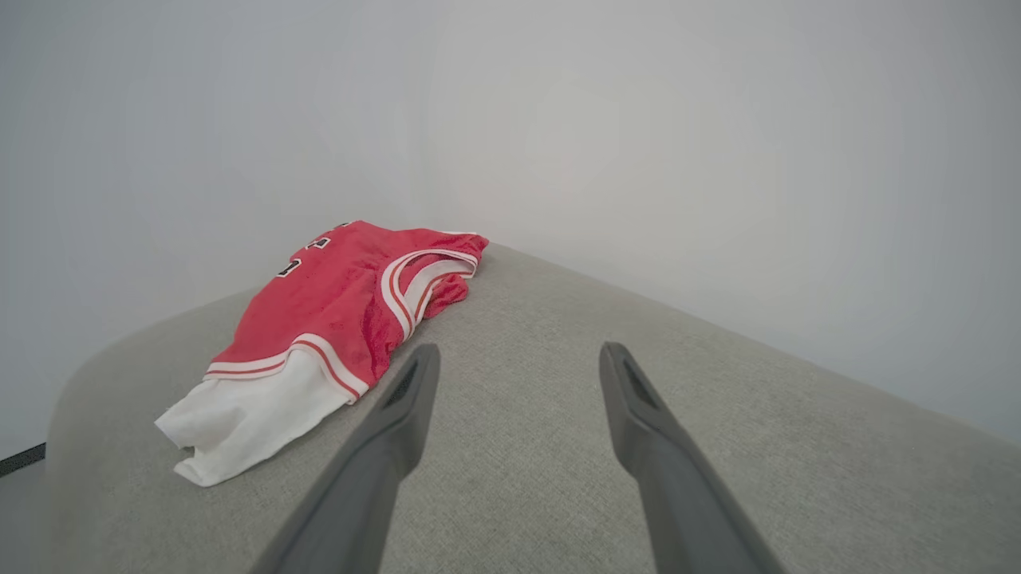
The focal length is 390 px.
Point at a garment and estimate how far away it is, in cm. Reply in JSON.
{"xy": [326, 327], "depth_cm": 28.8}
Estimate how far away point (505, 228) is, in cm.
74.6
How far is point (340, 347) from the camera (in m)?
0.284
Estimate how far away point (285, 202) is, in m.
0.819
